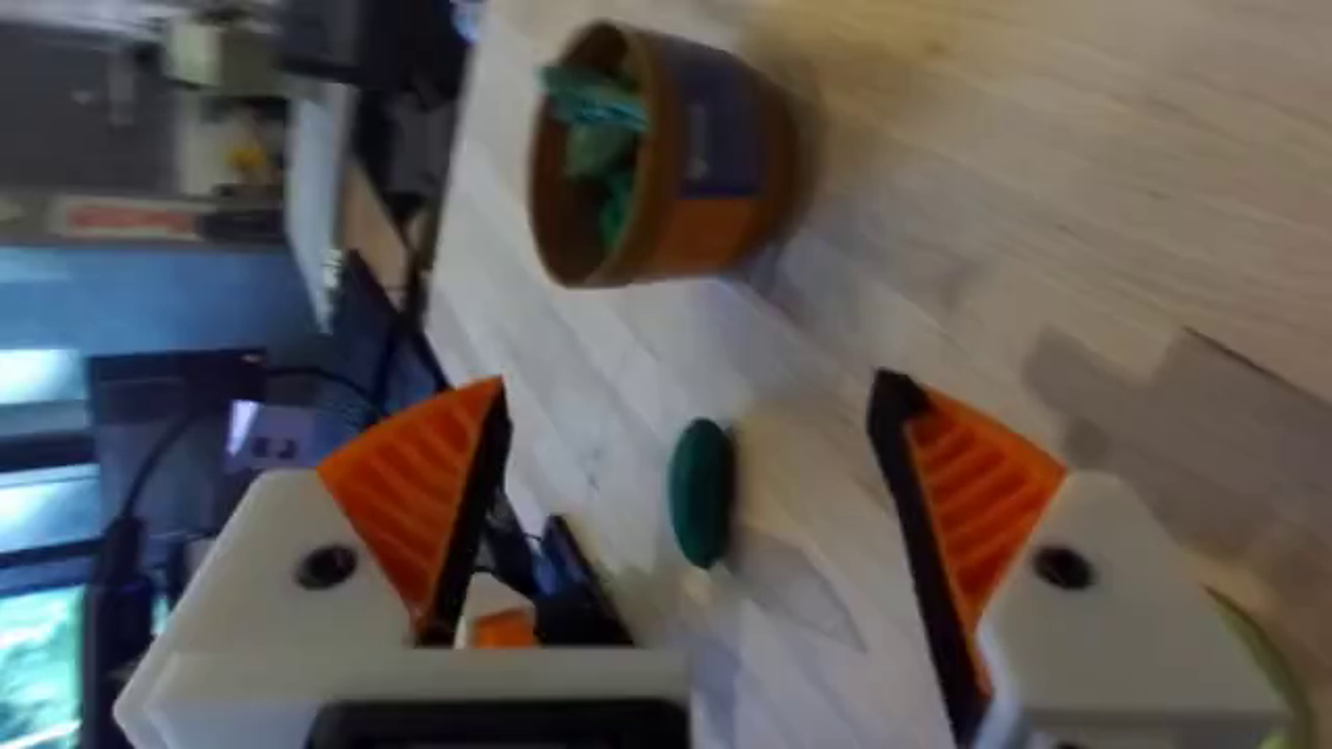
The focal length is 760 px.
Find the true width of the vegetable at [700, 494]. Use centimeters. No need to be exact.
Approximately 4 centimeters

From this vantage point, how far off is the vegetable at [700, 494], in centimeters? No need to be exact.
Approximately 44 centimeters

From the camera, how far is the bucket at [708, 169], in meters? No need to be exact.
Approximately 0.36 meters

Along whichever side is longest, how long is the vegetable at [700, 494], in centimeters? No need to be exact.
Approximately 9 centimeters

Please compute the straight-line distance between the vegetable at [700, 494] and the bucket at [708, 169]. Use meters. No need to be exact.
Approximately 0.19 meters

